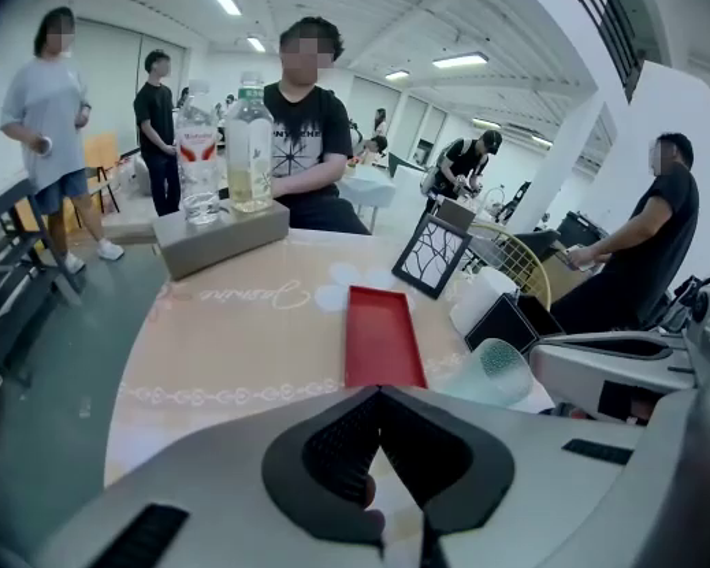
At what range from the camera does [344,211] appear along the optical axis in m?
0.793

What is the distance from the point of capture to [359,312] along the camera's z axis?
32.1 centimetres

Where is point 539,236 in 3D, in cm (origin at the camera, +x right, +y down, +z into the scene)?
(104.2, -28.0, 89.7)

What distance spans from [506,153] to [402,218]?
3.660 metres

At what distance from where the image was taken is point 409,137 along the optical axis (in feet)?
16.097

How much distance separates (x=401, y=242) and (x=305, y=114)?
0.605m

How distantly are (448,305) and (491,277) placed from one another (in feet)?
0.356

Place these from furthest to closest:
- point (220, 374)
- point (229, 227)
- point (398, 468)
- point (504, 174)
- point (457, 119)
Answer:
point (457, 119)
point (504, 174)
point (229, 227)
point (220, 374)
point (398, 468)

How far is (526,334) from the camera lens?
0.694ft

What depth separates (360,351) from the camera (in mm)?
269

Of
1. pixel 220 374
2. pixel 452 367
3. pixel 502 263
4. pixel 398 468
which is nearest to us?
pixel 398 468

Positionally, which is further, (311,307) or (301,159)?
(301,159)

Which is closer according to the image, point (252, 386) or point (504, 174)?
point (252, 386)

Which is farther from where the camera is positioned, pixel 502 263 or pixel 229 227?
pixel 502 263

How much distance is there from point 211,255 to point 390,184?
1.869m

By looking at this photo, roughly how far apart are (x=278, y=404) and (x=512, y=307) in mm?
318

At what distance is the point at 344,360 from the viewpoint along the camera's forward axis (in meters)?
0.256

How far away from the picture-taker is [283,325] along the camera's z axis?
0.908ft

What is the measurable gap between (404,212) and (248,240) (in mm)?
3032

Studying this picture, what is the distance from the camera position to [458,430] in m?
0.058

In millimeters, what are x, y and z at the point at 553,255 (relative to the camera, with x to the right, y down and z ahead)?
(1791, -271, 1386)

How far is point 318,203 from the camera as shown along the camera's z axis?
0.778 m

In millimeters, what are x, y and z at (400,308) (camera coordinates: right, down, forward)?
(77, 42, 344)
